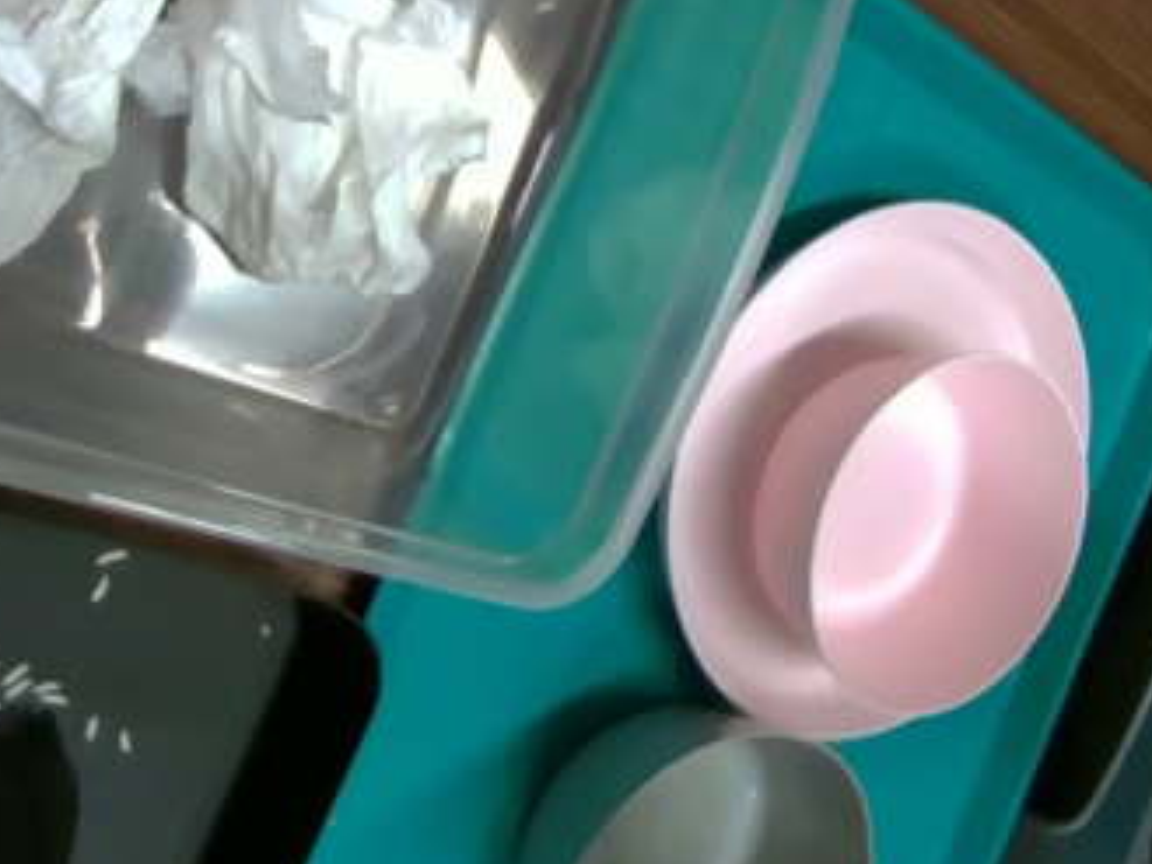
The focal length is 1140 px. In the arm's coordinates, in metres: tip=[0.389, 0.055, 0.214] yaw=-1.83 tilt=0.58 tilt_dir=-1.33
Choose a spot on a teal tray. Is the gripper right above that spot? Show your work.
Teal tray: at (512, 680)
Going straight down, the gripper lands at: (178, 351)
Error right in the image ~ 0.090 m
Error up in the image ~ -0.111 m
Image right, in the arm's axes = (cos(yaw), sin(yaw)) = (cos(-1.83), sin(-1.83)) = (-0.256, -0.967)
Image up, in the arm's axes = (-sin(yaw), cos(yaw)) = (0.967, -0.256)
Move = error right * image right + error up * image up = 0.090 * (-0.256, -0.967) + (-0.111) * (0.967, -0.256) = (-0.130, -0.059) m
Target = tip + move = (0.389, 0.055) + (-0.130, -0.059) = (0.259, -0.004) m
Distance to move = sqrt((-0.130)**2 + (-0.059)**2) = 0.143 m
Lined up (within 0.02 m)? 0.143 >= 0.02, so no
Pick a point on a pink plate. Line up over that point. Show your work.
Pink plate: at (922, 281)
Going straight down, the gripper lands at: (178, 351)
Error right in the image ~ 0.242 m
Error up in the image ~ 0.005 m
Image right, in the arm's axes = (cos(yaw), sin(yaw)) = (cos(-1.83), sin(-1.83)) = (-0.256, -0.967)
Image up, in the arm's axes = (-sin(yaw), cos(yaw)) = (0.967, -0.256)
Move = error right * image right + error up * image up = 0.242 * (-0.256, -0.967) + 0.005 * (0.967, -0.256) = (-0.057, -0.235) m
Target = tip + move = (0.389, 0.055) + (-0.057, -0.235) = (0.332, -0.180) m
Distance to move = sqrt((-0.057)**2 + (-0.235)**2) = 0.242 m
Lined up to begin with (within 0.02 m)? 0.242 >= 0.02, so no
